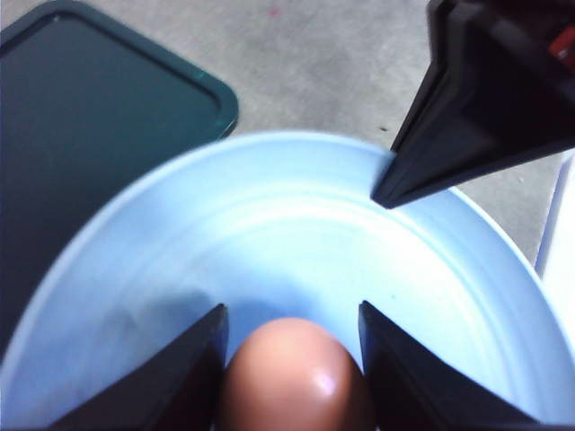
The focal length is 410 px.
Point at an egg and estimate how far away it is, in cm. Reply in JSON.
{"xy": [292, 379], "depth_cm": 9.5}
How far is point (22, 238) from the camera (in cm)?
22.0
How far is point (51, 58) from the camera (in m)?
0.274
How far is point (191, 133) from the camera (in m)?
0.266
